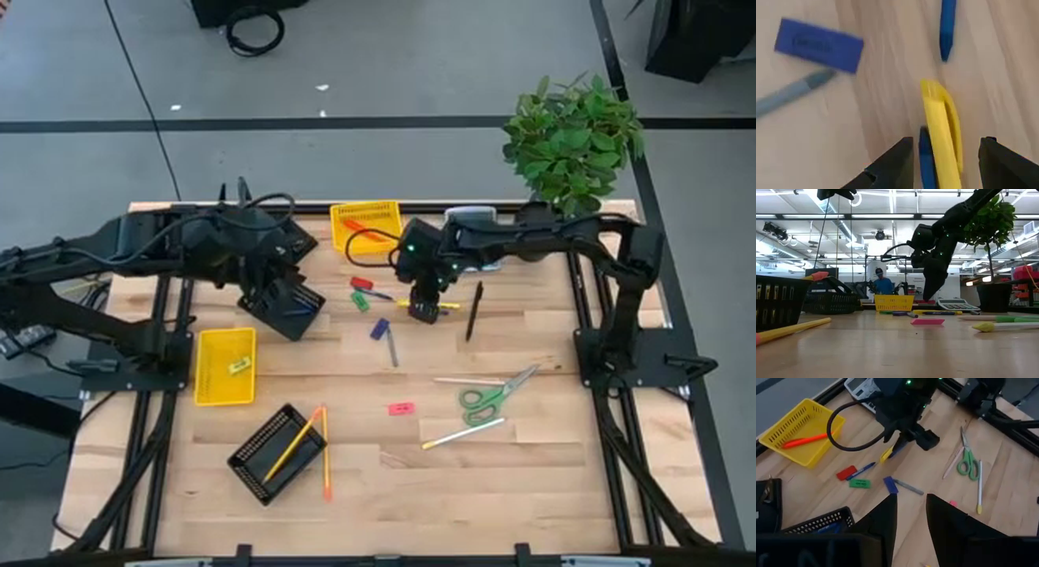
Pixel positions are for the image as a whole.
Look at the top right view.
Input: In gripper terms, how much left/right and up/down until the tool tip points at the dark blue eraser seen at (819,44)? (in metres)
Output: left by 0.072 and up by 0.033
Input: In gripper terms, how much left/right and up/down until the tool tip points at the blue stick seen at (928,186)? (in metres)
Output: left by 0.008 and down by 0.035
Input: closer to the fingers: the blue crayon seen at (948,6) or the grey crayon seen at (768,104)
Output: blue crayon
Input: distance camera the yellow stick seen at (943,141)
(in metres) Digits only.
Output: 0.139
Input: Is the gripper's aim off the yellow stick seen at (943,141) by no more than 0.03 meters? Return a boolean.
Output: True
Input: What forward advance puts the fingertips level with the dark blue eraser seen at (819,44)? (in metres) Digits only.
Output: 0.061
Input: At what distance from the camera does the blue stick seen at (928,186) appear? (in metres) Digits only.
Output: 0.139
